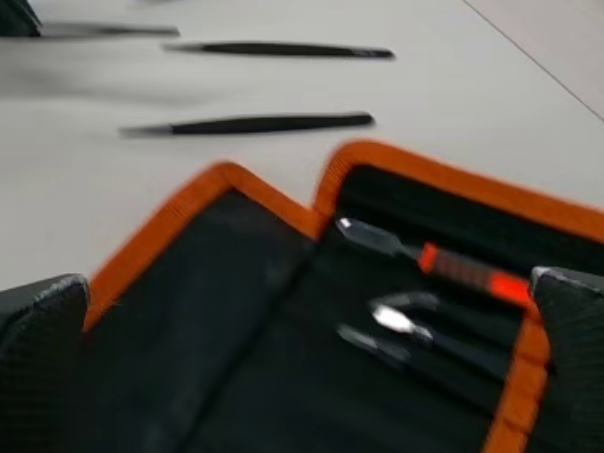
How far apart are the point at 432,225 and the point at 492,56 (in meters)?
0.169

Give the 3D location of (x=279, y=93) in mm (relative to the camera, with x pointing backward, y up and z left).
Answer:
(-339, 68, 12)

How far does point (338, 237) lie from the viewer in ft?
0.850

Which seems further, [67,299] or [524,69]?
[524,69]

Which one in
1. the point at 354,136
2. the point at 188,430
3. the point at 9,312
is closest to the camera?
the point at 9,312

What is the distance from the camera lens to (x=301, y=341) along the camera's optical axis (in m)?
0.228

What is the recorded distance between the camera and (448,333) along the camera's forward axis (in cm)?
23.1

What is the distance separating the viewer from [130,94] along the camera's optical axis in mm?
329

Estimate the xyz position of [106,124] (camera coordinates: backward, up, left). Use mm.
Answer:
(-311, 48, 93)

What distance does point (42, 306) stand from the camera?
0.261ft

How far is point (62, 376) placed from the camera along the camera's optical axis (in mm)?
87

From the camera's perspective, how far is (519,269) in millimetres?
234

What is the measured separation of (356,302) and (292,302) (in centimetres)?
2.3

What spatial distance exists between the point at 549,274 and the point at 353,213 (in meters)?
0.159

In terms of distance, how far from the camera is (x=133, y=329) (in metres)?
0.216

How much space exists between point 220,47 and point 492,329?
21.8 cm

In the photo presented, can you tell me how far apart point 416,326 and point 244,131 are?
0.132 metres

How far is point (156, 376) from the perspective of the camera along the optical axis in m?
0.208

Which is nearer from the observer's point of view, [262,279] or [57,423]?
[57,423]

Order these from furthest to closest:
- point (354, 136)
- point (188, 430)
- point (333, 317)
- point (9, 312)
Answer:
point (354, 136) > point (333, 317) > point (188, 430) > point (9, 312)

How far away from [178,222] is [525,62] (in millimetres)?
235

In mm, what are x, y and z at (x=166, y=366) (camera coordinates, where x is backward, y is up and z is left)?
(-211, -45, 43)
